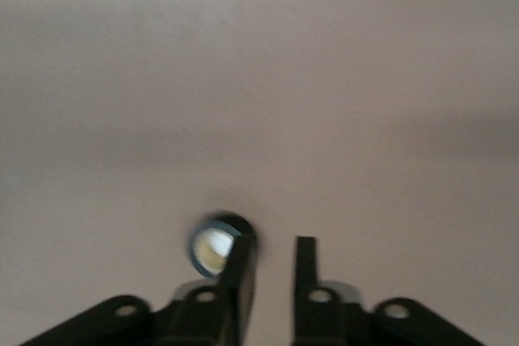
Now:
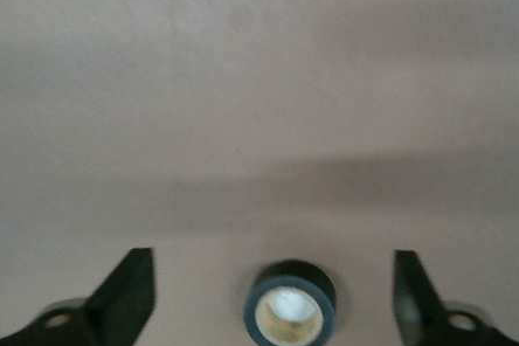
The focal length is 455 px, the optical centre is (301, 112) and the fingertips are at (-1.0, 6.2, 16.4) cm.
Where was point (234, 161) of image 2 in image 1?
[188, 120]
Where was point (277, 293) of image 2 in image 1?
[212, 234]
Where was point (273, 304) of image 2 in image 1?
[210, 242]
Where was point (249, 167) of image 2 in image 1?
[199, 126]
